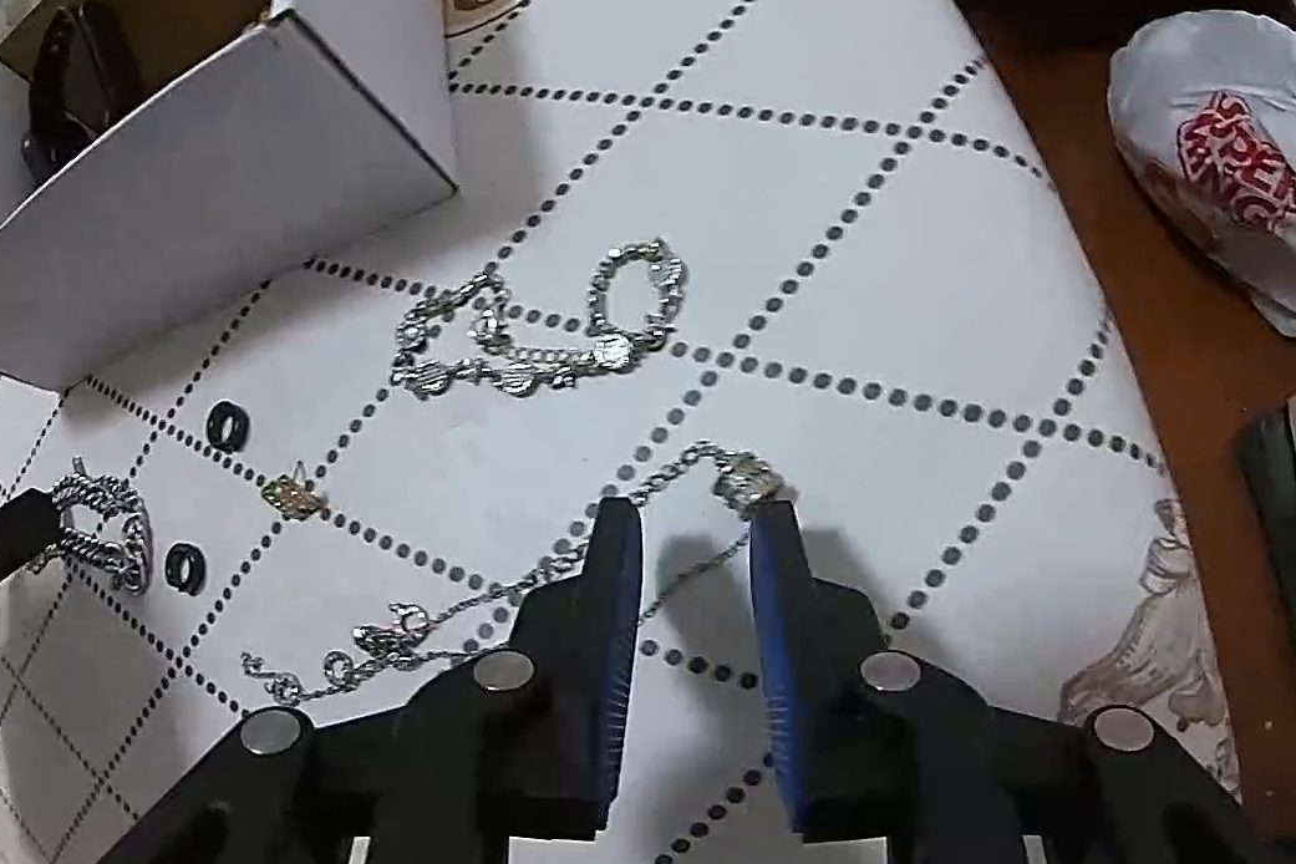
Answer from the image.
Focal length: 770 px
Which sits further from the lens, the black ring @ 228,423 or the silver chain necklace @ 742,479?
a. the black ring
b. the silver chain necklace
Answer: a. the black ring
